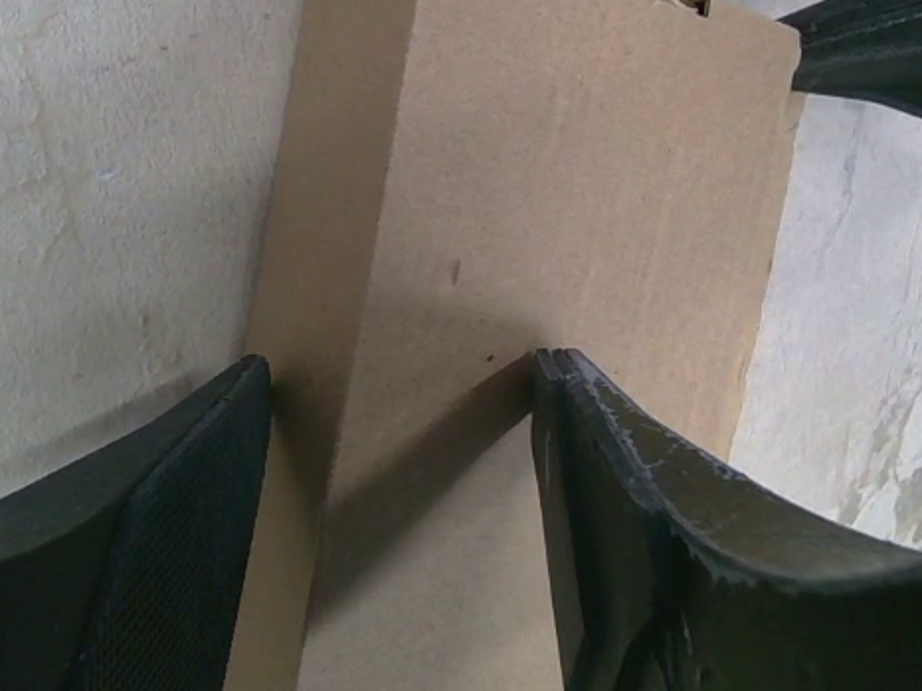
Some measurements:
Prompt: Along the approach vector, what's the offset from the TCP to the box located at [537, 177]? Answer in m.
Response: 0.018 m

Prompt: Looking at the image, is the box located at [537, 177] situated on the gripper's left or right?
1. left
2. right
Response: 2

